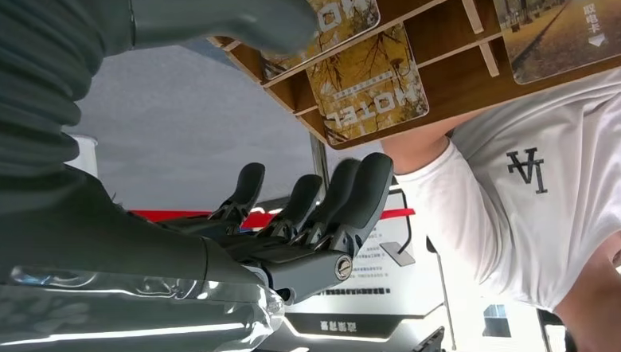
**Could you check if the surface at [431, 147] is closer to the camera than 0.69 m? Return a boolean.**
true

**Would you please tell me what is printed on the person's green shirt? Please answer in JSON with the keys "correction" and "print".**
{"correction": "The shirt is actually white, not green.", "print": "dark letter-like markings"}

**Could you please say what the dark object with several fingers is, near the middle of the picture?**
A robotic hand.

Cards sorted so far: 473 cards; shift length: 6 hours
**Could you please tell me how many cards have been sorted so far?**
So far, 473 cards have been sorted.

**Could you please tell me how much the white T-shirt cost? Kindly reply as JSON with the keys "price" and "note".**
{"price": null, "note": "Sorry, I can't tell what the shirt cost from a photo."}

